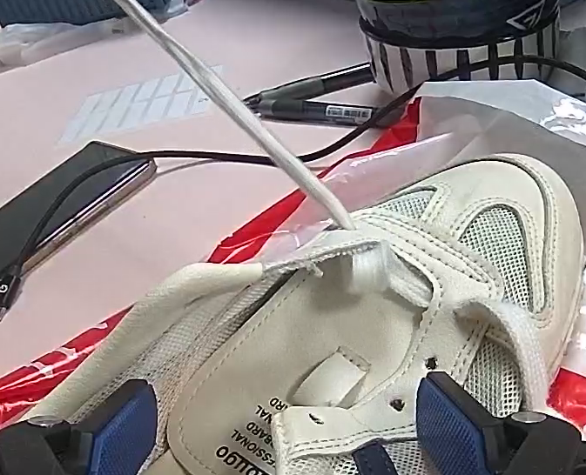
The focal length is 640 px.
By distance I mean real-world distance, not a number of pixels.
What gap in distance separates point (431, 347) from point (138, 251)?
19.6 cm

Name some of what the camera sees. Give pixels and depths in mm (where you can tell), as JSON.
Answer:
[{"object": "white lace", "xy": [147, 22]}, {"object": "white sneaker", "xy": [391, 317], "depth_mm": 157}]

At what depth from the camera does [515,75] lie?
1.001 feet

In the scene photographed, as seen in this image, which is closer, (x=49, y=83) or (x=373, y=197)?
(x=373, y=197)

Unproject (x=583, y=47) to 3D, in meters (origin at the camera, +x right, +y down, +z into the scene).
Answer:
(0.150, -0.097, 0.301)

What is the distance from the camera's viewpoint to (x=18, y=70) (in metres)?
0.634

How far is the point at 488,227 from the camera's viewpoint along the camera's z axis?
0.610 feet

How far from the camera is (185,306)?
0.140m

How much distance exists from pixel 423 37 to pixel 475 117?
66 millimetres

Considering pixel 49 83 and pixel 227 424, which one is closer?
pixel 227 424

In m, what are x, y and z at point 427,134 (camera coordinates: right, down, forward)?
(0.061, -0.047, 0.292)

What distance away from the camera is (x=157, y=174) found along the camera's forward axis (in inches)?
14.48

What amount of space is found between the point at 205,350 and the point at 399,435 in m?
0.049

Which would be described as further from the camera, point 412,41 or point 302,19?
point 302,19

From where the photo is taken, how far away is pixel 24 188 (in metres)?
0.400

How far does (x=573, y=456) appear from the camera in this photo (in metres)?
0.079

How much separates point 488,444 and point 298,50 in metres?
0.421

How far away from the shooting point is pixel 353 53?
446 millimetres
